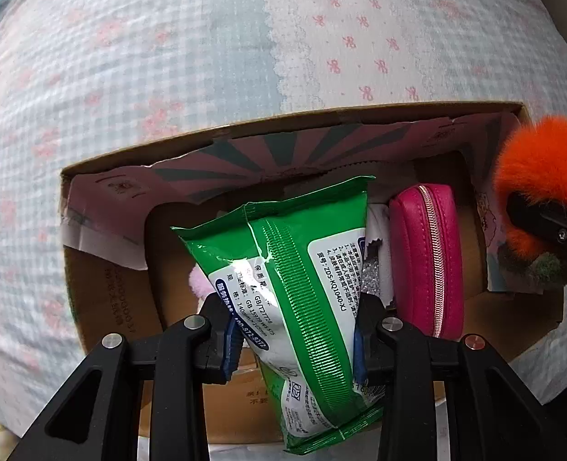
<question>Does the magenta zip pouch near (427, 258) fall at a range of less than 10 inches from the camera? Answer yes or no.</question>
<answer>yes</answer>
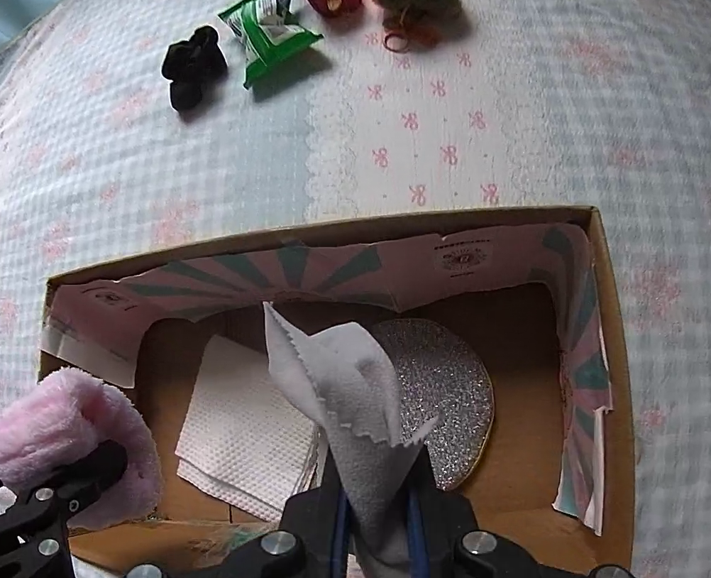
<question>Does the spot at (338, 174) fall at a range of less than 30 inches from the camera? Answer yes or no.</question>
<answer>yes</answer>
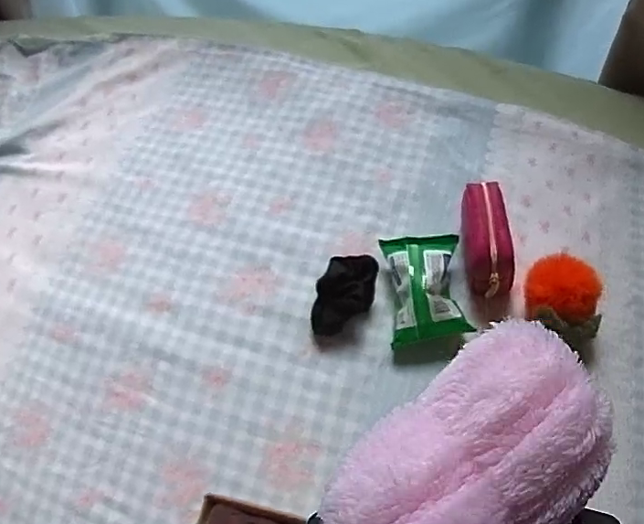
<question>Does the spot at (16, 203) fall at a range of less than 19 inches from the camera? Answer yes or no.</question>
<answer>no</answer>
